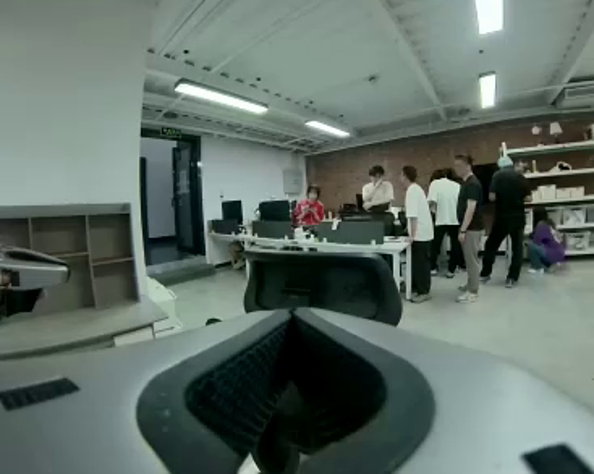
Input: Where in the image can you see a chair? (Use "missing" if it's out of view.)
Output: 322,285
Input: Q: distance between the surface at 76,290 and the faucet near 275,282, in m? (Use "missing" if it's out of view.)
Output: missing
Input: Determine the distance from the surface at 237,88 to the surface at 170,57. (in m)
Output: 1.01 m
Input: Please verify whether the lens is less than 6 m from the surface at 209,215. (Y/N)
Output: Y
